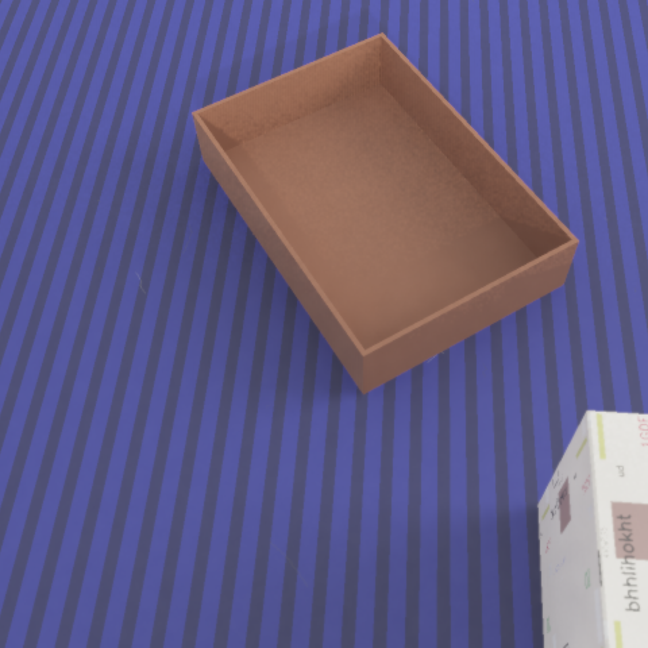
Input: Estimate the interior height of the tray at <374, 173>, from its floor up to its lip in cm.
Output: 3.0 cm
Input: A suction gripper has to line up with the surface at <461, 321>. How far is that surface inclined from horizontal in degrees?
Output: 90°
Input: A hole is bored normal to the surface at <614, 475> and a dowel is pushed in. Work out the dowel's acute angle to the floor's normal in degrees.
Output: 0°
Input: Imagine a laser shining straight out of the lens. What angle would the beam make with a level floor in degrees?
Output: 58°
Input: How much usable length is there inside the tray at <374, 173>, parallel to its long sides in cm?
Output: 14.8 cm
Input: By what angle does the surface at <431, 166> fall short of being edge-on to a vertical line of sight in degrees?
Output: 90°
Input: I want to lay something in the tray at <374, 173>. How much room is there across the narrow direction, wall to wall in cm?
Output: 10.0 cm
